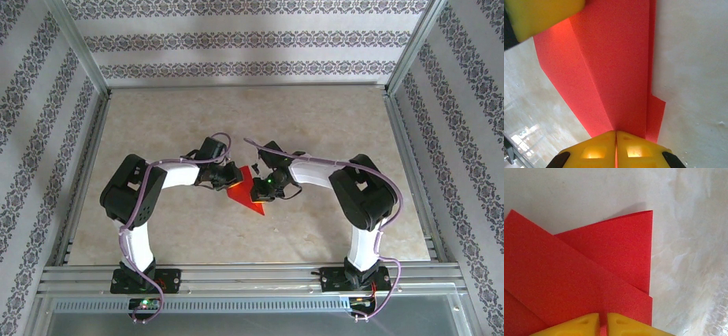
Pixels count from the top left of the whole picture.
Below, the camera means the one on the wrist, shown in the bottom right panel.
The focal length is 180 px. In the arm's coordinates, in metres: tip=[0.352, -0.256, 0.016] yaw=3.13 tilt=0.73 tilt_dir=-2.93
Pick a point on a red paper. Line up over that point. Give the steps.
Red paper: pixel (567, 268)
Going straight down, the gripper lands at: (601, 320)
Error right in the image: about -0.018 m
Error up in the image: about 0.035 m
Image right, in the arm's axes = (cos(yaw), sin(yaw)) = (cos(3.13), sin(3.13)) = (-1.000, 0.012)
Image up, in the arm's axes = (-sin(yaw), cos(yaw)) = (-0.012, -1.000)
Move = error right * image right + error up * image up = -0.018 * (-1.000, 0.012) + 0.035 * (-0.012, -1.000) = (0.018, -0.035) m
New position = tip + move = (0.352, -0.256) + (0.018, -0.035) = (0.370, -0.291) m
Length of the move = sqrt(0.018^2 + (-0.035)^2) = 0.039 m
Lined up before moving (within 0.02 m)? 0.039 >= 0.02, so no
